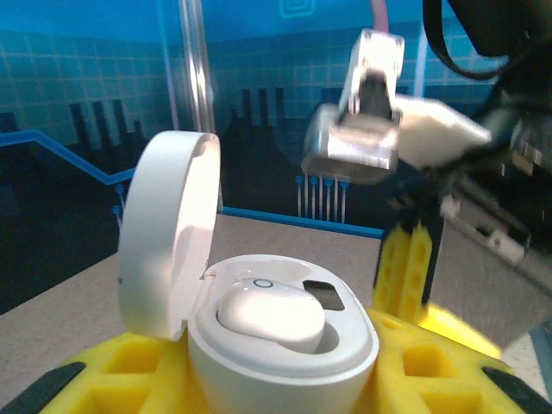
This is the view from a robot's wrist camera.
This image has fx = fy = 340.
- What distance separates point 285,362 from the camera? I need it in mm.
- The camera is 61 millimetres from point 285,362.
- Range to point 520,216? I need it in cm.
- Looks like 14 centimetres.
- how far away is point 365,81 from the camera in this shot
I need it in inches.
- Roughly 6 inches.
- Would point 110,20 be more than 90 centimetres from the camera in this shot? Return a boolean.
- False
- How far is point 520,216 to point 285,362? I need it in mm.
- That's roughly 125 millimetres.
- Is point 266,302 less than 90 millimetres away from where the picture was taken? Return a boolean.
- True
